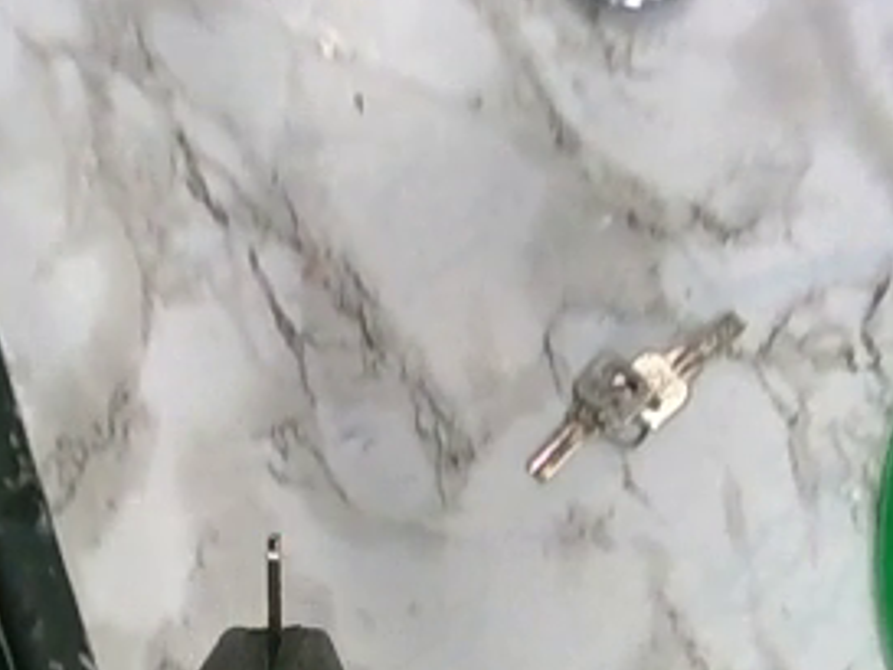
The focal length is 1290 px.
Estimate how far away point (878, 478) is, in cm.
35.9
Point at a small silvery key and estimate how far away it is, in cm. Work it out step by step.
Position in the image: (626, 397)
Edge pixels: (619, 359), (649, 431)
Size in pixels = √((649 − 619)² + (431 − 359)²) = 78 px
Physical size ≈ 2.2 cm
Depth = focal length × physical size ÷ size in pixels = 1290 × 2.2 ÷ 78 = 36.4 cm
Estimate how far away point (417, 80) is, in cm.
36.8
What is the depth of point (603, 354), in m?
0.361
